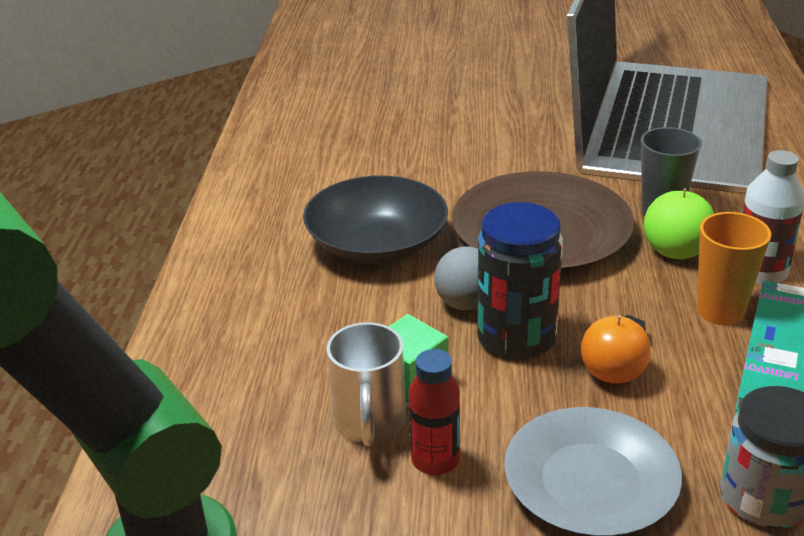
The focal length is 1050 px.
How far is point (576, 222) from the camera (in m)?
1.24
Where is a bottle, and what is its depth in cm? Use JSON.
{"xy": [777, 212], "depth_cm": 108.1}
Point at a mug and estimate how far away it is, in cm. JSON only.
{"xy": [368, 385], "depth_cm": 90.6}
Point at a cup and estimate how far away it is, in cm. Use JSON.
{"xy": [729, 265], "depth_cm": 102.6}
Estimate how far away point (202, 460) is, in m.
0.75
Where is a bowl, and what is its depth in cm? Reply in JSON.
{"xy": [375, 218], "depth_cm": 125.4}
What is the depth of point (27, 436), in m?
2.21
